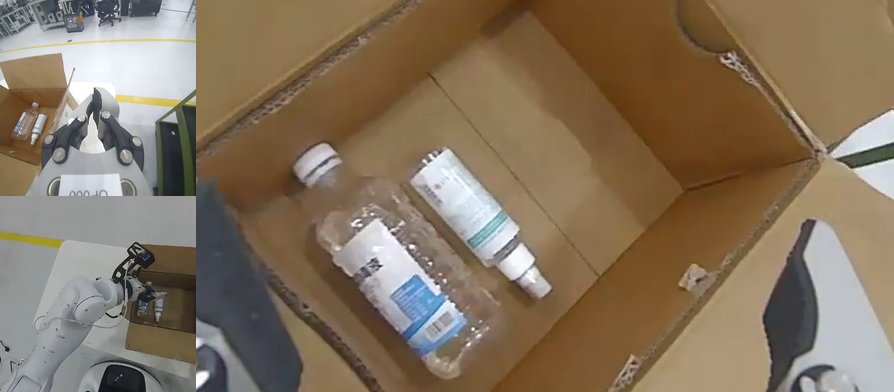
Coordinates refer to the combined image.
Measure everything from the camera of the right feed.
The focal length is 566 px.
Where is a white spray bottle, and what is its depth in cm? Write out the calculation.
Pixel: (475, 220)
Endpoints: (423, 159), (547, 296)
Size in the image = √((547 − 423)² + (296 − 159)²) = 185 px
Real size ≈ 13.9 cm
Distance from the camera = focal length × real size / size in the image = 566 × 13.9 / 185 = 42.5 cm
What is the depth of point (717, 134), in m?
0.42
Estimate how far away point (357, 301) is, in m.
0.41
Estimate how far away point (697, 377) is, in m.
0.30
